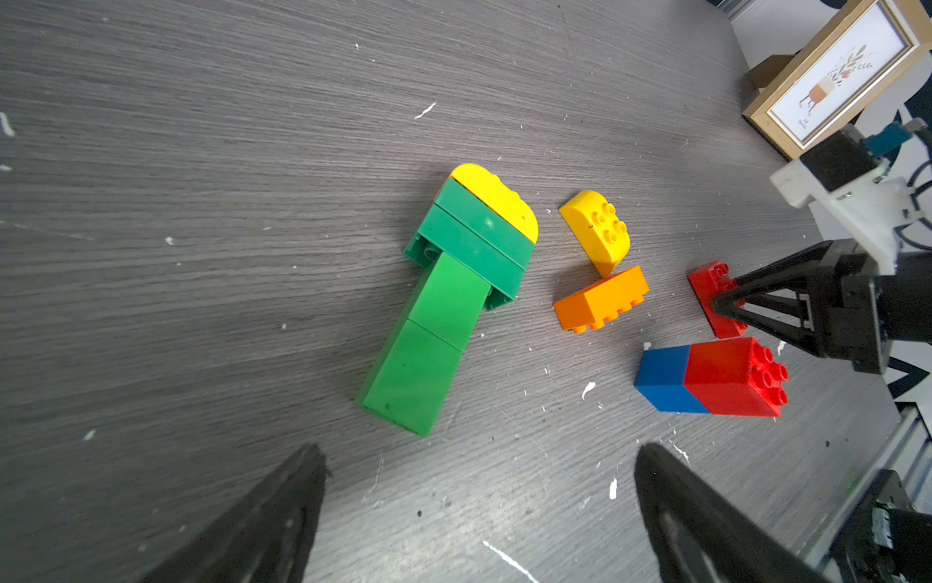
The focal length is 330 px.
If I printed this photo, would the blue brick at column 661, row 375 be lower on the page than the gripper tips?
no
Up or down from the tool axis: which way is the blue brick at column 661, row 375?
down
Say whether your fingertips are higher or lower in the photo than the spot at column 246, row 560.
higher
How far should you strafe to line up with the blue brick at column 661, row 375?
134 millimeters to the right
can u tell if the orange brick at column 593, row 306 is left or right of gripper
right
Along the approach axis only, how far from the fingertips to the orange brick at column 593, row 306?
112 millimeters
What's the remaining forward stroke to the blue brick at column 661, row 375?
117 millimeters
